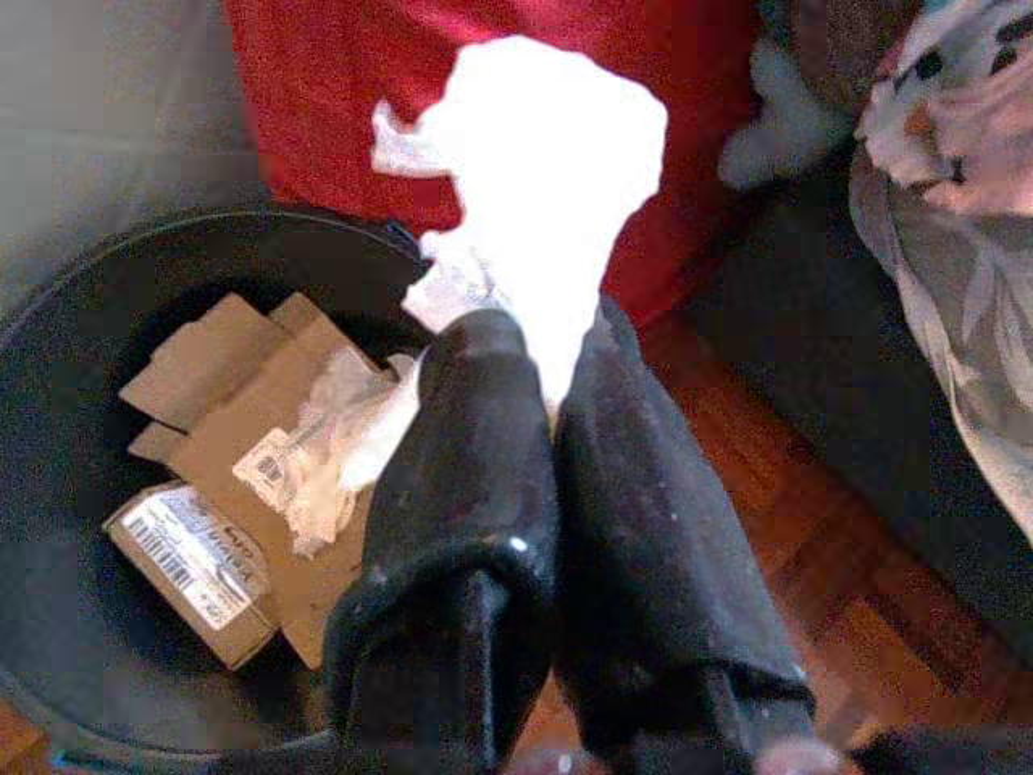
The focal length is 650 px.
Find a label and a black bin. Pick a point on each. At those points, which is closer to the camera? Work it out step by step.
Label: pixel (196, 559), depth ≈ 41.0 cm
Black bin: pixel (63, 325), depth ≈ 35.4 cm
Comparison: 35.4 < 41.0
Closer to the camera: black bin
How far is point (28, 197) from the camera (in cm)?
34.3
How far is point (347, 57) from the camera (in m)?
0.273
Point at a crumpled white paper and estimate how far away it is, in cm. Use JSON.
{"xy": [543, 180], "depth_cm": 8.7}
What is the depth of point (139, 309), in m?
0.383
